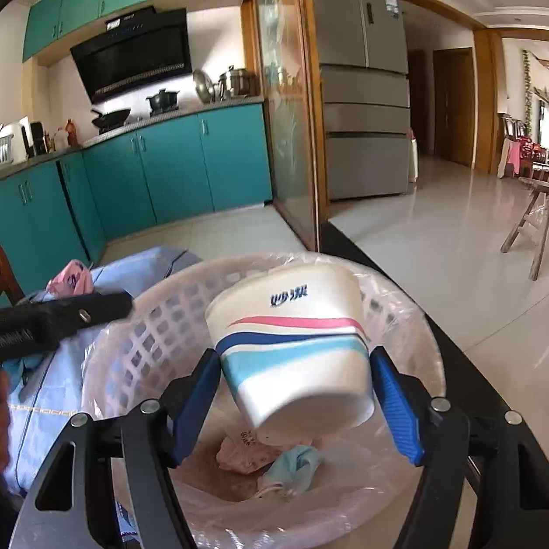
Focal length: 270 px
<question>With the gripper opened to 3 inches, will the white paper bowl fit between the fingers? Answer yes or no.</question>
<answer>yes</answer>
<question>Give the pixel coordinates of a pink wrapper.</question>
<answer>244,455</answer>
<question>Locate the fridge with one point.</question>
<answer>362,109</answer>
